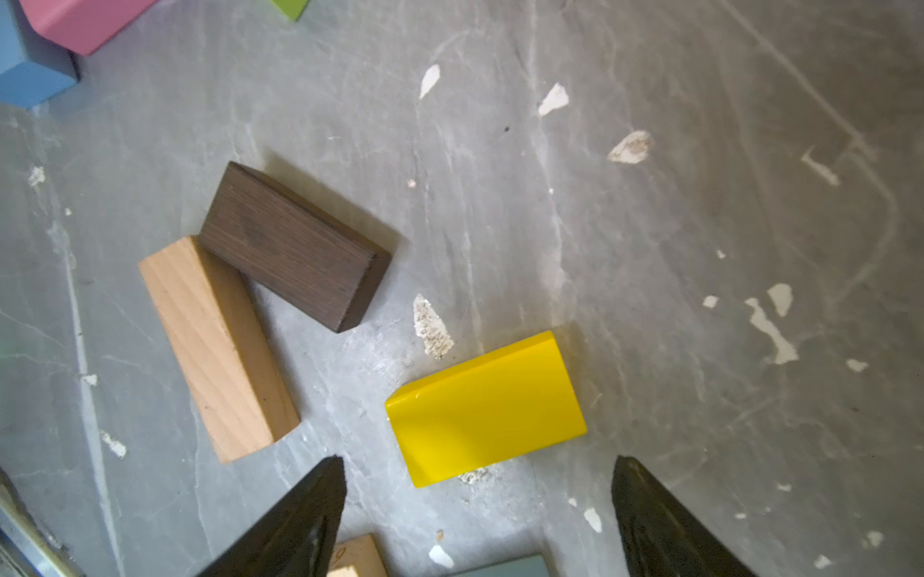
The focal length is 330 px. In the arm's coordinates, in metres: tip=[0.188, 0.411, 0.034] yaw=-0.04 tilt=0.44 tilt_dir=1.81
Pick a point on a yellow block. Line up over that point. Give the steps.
Yellow block: pixel (492, 409)
Going straight down, the gripper lands at: (477, 458)
Gap right in the picture: about 0.005 m
Gap up in the picture: about 0.015 m
Picture right, in the arm's axes = (cos(yaw), sin(yaw)) = (cos(-0.04), sin(-0.04)) = (0.999, -0.040)
Picture up, in the arm's axes = (-sin(yaw), cos(yaw)) = (0.040, 0.999)
Move = gap right * picture right + gap up * picture up = 0.005 * (0.999, -0.040) + 0.015 * (0.040, 0.999) = (0.006, 0.015) m
Goal = tip + move = (0.188, 0.411) + (0.006, 0.015) = (0.194, 0.426) m
Length of the move = sqrt(0.006^2 + 0.015^2) = 0.016 m
Lined up to begin with (within 0.02 m)? 0.016 < 0.02, so yes
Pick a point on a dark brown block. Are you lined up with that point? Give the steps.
Dark brown block: pixel (267, 231)
Going straight down, the gripper lands at: (477, 458)
Gap right in the picture: about -0.070 m
Gap up in the picture: about 0.067 m
Picture right, in the arm's axes = (cos(yaw), sin(yaw)) = (cos(-0.04), sin(-0.04)) = (0.999, -0.040)
Picture up, in the arm's axes = (-sin(yaw), cos(yaw)) = (0.040, 0.999)
Move = gap right * picture right + gap up * picture up = -0.070 * (0.999, -0.040) + 0.067 * (0.040, 0.999) = (-0.067, 0.070) m
Goal = tip + move = (0.188, 0.411) + (-0.067, 0.070) = (0.121, 0.481) m
Length of the move = sqrt((-0.067)^2 + 0.070^2) = 0.097 m
Lined up (within 0.02 m)? 0.097 >= 0.02, so no
